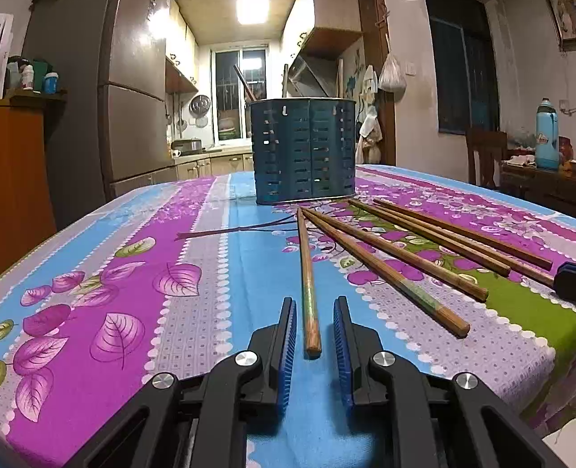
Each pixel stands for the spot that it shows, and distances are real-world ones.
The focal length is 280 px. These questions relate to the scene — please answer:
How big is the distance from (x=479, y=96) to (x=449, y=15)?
727 millimetres

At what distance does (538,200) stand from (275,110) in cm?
108.0

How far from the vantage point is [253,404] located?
0.065 m

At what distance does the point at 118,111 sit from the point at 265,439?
3.466 ft

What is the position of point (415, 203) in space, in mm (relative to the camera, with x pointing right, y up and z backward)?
(168, 41, -336)

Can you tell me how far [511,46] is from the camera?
1384 millimetres

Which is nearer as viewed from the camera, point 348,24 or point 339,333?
point 339,333

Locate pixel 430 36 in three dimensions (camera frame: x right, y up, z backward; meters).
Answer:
(0.943, 1.377, -1.350)

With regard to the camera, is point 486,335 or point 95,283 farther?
point 95,283

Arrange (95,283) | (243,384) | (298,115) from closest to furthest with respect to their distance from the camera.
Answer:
(243,384), (95,283), (298,115)

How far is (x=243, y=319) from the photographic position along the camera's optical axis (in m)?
0.136

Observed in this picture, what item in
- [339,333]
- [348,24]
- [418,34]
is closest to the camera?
[339,333]

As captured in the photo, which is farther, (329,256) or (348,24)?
(348,24)

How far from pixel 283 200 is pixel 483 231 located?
251mm

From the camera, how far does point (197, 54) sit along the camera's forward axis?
287.5 cm

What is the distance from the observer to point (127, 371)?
9.7cm

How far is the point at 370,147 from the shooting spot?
1615 millimetres

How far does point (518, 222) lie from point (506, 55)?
8.328ft

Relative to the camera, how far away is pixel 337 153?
14.17 inches

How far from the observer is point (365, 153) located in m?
1.655

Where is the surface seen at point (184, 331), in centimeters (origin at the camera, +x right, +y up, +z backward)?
(-5.3, -4.9, -12.7)

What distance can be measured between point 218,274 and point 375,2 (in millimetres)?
1959

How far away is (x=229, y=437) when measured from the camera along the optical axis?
0.159ft
